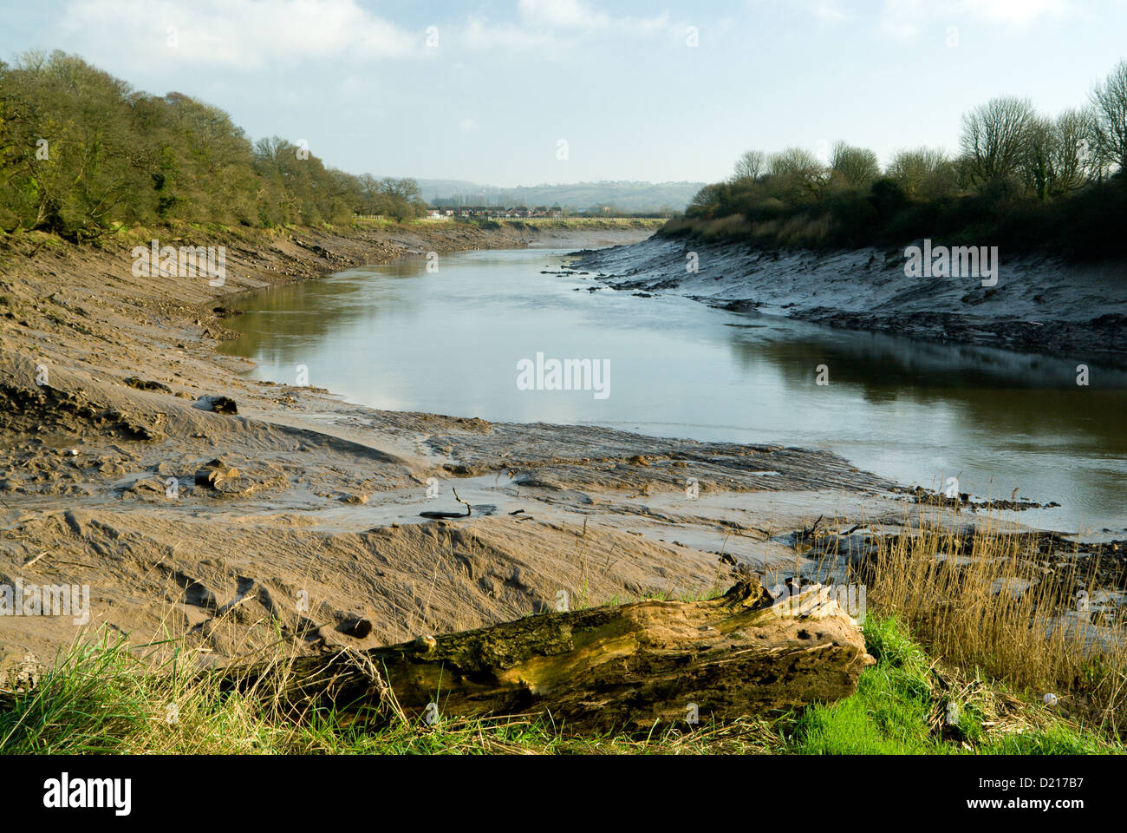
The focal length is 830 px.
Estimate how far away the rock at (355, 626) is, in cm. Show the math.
Endpoints: (339, 620), (372, 631)
Physical span ≈ 20.9 cm
Apparent span = √((372 - 339)² + (631 - 620)²) = 35 px
Distance = focal length · physical span / apparent span = 830 · 20.9 / 35 = 495.6 cm
